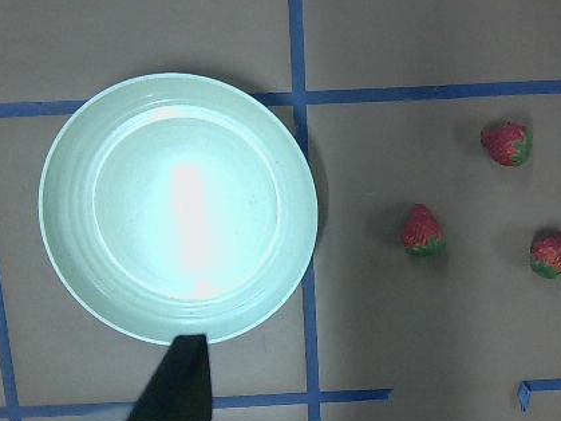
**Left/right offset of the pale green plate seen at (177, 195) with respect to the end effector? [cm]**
14.5 centimeters to the left

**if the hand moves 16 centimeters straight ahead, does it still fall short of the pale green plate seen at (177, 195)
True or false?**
true

